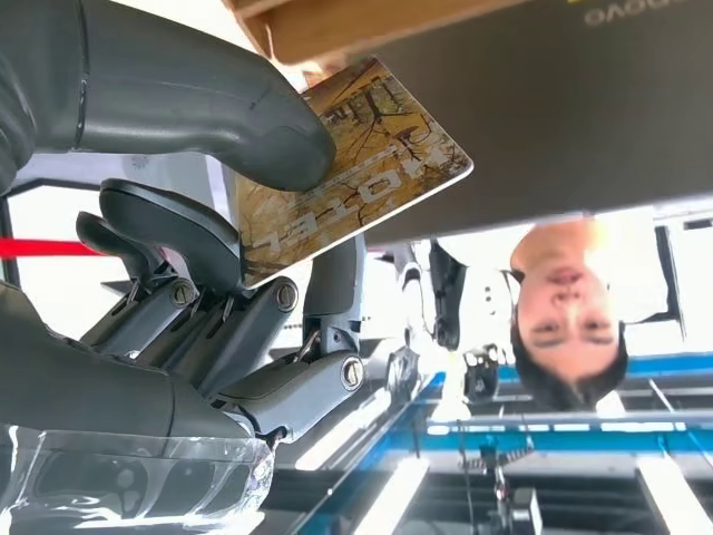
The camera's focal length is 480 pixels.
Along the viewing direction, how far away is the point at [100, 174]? 328.6 cm.
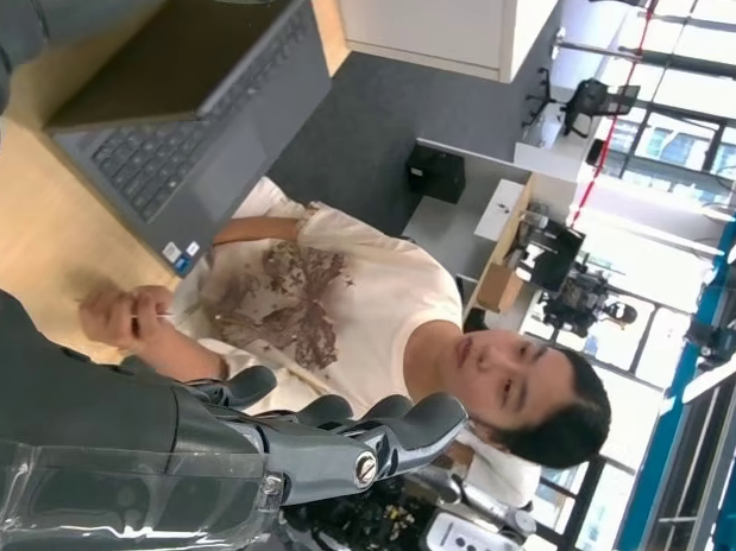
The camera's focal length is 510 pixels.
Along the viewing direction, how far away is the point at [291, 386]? 84.5 cm.
